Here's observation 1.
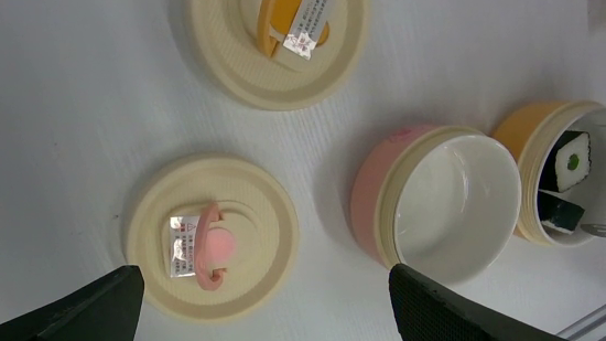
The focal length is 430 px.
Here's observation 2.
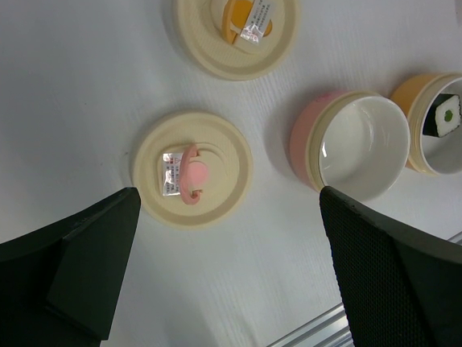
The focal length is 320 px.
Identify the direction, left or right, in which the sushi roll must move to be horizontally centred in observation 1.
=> left
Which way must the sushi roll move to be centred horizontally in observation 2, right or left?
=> left
